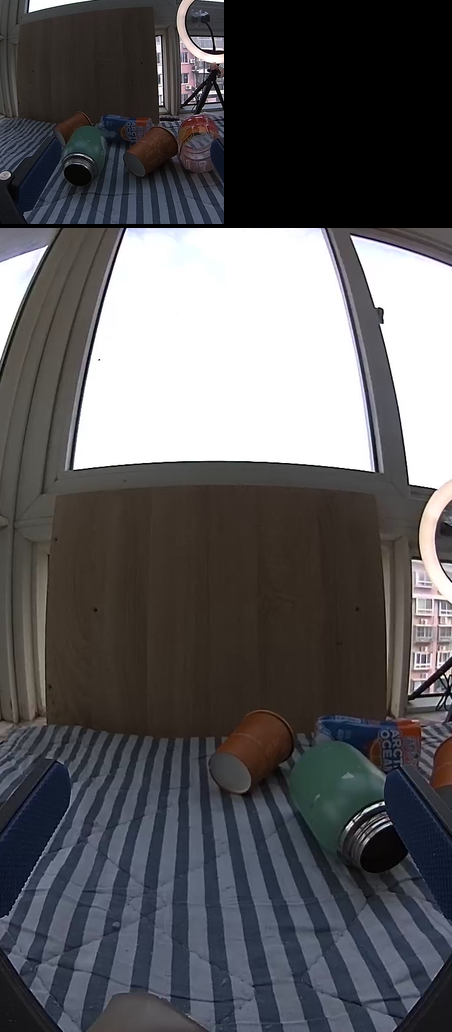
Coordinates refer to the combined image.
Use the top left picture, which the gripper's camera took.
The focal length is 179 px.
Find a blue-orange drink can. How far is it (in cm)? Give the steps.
Pixel: (127, 127)
Endpoints: (123, 139), (125, 116)
Size in the image = √((125 - 123)² + (139 - 116)²) = 23 px
Real size ≈ 5.4 cm
Distance from the camera = focal length · real size / size in the image = 179 · 5.4 / 23 = 42.0 cm
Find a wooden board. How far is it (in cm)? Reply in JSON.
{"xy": [88, 62], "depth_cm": 60.3}
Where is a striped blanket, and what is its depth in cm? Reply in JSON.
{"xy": [134, 219], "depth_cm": 18.3}
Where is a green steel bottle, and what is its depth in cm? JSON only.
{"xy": [83, 152], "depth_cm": 26.2}
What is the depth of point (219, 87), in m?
0.63
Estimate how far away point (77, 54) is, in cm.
60.5
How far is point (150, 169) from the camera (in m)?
0.27
